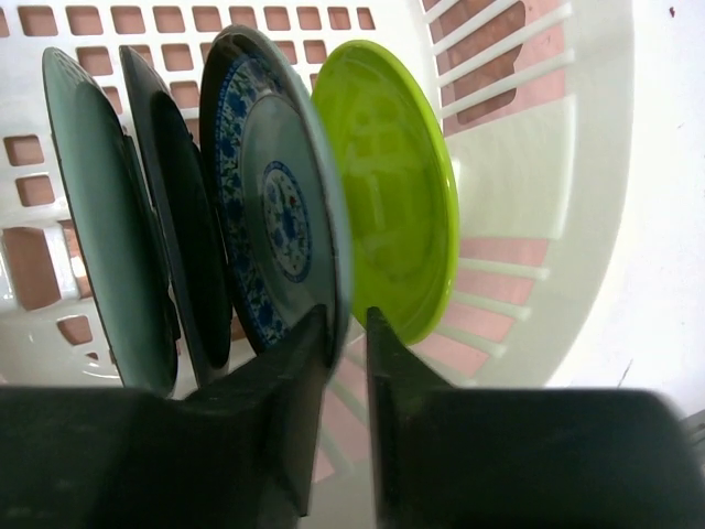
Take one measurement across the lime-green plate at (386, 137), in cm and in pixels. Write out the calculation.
Actual size ≈ 13.1 cm
Edges: (365, 41), (421, 338)
Size in the image = sqrt((421 - 365)^2 + (338 - 41)^2) = 302 px
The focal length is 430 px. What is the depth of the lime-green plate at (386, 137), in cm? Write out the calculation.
Depth = focal length * actual size / size in the image = 430 * 13.1 / 302 = 18.7 cm
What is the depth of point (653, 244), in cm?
44.8
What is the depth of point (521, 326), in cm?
20.3
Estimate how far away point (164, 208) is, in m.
0.128
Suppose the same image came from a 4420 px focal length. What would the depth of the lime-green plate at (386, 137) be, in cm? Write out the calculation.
Depth = focal length * actual size / size in the image = 4420 * 13.1 / 302 = 191.7 cm
